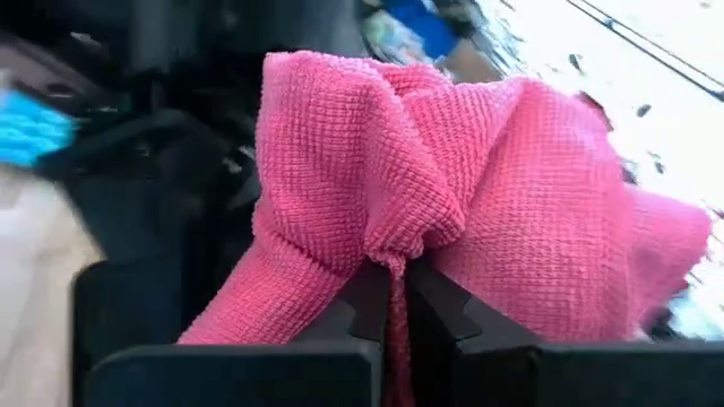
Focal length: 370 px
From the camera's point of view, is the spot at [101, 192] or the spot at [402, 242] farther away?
spot at [101, 192]

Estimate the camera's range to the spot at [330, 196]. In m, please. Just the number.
0.096

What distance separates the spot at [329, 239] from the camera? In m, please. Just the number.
0.095

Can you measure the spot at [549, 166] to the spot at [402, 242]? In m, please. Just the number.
0.045

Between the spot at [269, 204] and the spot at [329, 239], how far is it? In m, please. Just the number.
0.018

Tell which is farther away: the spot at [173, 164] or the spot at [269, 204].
spot at [173, 164]

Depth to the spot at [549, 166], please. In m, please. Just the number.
0.096

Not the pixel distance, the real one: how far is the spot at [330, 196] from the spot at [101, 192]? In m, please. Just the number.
0.089

